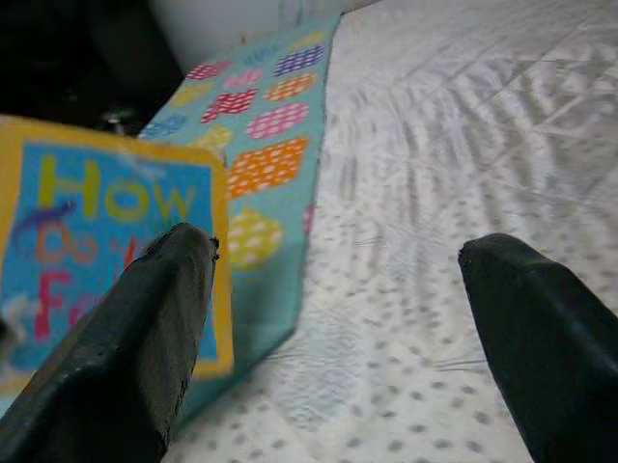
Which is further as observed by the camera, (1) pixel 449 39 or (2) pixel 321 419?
(1) pixel 449 39

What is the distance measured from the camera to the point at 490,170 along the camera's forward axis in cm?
42.3

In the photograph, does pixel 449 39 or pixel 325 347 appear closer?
pixel 325 347

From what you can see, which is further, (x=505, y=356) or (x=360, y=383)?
(x=360, y=383)

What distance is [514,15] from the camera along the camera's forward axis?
2.471 ft

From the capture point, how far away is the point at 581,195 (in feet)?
1.154

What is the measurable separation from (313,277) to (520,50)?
523 millimetres

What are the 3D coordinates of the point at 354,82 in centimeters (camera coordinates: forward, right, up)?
(77.4, 9.0, 28.7)

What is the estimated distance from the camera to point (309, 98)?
0.783 metres

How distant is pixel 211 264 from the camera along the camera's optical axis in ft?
0.329

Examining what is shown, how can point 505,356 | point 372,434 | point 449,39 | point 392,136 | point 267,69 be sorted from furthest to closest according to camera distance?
point 267,69, point 449,39, point 392,136, point 372,434, point 505,356

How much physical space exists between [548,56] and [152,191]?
59.5 centimetres

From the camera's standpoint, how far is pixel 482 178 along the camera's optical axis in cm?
41.6

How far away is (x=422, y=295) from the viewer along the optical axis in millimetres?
327

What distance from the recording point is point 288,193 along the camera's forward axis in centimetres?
53.1

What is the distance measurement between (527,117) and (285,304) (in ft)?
1.208

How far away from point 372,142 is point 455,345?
0.348m

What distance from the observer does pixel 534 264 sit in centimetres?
7.6

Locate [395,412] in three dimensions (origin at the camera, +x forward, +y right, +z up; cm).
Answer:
(26.3, 5.8, -12.3)

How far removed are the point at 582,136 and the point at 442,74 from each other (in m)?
0.299

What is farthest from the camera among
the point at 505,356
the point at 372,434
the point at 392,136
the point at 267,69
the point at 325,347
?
the point at 267,69

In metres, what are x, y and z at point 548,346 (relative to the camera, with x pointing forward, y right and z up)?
(0.069, 0.042, -0.021)

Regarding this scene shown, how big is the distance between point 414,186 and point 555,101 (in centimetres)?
21.3
